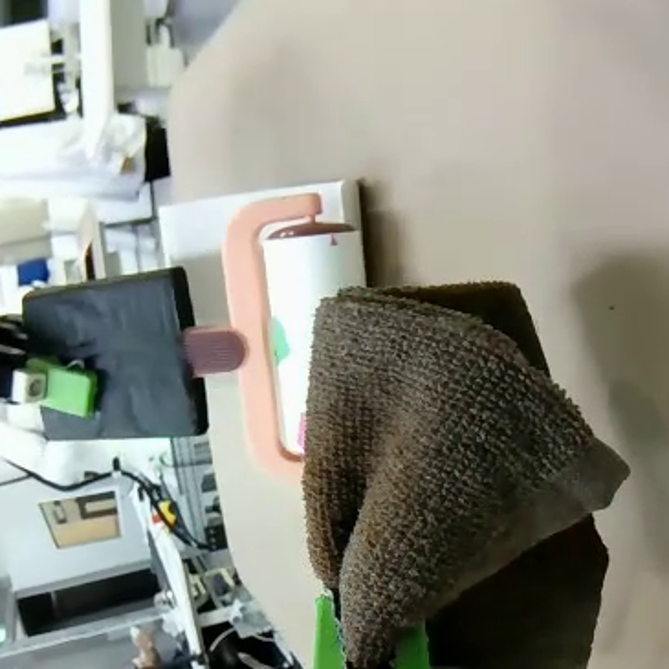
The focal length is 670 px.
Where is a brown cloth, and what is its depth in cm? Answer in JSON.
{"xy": [457, 475], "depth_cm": 12.7}
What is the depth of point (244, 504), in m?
0.71
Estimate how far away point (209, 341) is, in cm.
31.6
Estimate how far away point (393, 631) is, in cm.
12.7
